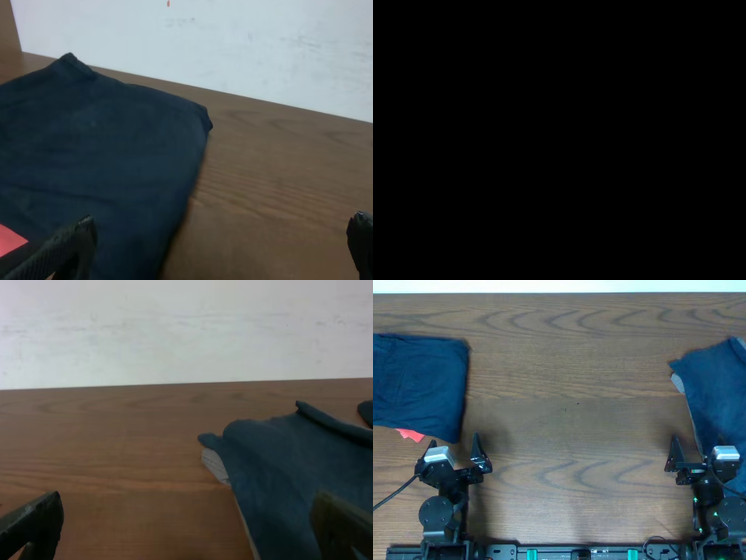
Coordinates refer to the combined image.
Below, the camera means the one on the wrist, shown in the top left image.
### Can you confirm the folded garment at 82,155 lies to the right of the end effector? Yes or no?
No

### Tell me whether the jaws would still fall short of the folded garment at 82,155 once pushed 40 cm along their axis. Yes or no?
No

